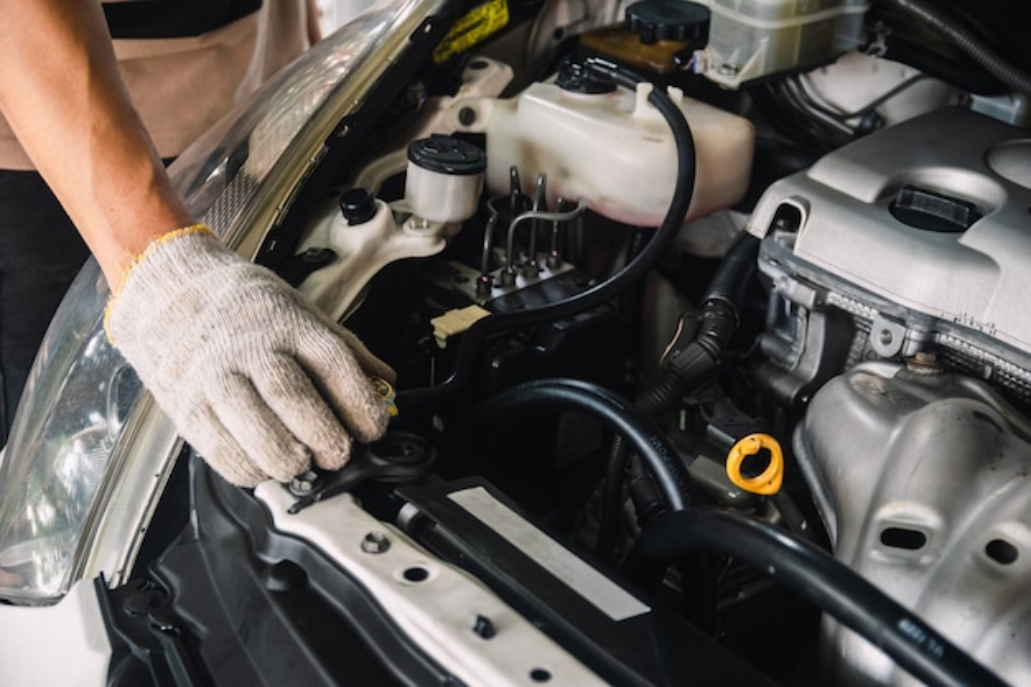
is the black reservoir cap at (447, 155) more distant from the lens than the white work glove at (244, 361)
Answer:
Yes
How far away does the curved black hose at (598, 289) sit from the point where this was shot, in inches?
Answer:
~49.2in
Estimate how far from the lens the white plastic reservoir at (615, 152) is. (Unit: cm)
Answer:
~129.3cm
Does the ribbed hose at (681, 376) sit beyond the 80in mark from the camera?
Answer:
No
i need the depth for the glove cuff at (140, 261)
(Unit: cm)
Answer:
~114.0cm
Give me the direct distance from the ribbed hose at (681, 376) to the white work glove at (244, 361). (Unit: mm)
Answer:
~300mm
